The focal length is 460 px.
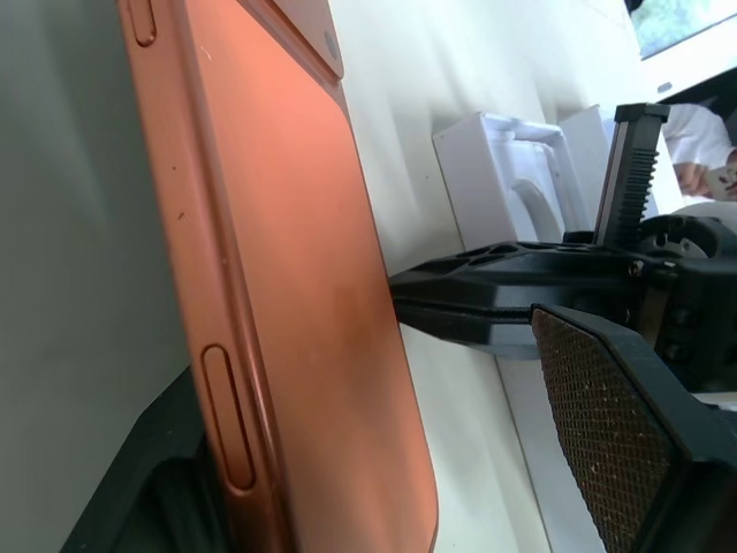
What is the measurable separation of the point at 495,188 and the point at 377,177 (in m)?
0.051

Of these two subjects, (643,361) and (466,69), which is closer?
(643,361)

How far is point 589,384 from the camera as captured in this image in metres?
0.077

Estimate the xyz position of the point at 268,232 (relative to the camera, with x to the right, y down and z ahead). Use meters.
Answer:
(-0.014, -0.006, 0.064)

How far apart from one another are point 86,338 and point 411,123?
0.132 metres

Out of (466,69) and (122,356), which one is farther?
(466,69)

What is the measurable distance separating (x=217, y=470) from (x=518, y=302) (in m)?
0.090

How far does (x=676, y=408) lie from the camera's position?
0.199 feet

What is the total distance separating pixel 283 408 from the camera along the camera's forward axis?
0.197 feet

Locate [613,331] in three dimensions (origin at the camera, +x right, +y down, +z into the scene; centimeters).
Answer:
(4.3, 0.9, 7.9)

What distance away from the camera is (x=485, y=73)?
0.224 meters

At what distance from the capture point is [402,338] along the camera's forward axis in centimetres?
13.7

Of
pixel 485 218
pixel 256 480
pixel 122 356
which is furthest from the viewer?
pixel 485 218

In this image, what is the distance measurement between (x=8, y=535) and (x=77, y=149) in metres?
0.062

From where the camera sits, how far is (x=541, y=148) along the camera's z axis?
0.236m

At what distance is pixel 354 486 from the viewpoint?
0.253ft

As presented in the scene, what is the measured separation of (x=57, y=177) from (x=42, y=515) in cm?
5.4

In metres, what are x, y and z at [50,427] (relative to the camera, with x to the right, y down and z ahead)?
(-0.049, 0.023, 0.069)

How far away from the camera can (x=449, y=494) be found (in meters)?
0.140

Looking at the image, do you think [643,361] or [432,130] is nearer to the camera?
[643,361]

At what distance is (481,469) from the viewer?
156 mm

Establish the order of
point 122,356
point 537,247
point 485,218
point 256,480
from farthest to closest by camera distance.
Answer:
1. point 485,218
2. point 537,247
3. point 122,356
4. point 256,480

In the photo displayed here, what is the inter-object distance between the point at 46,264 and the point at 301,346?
0.045 metres
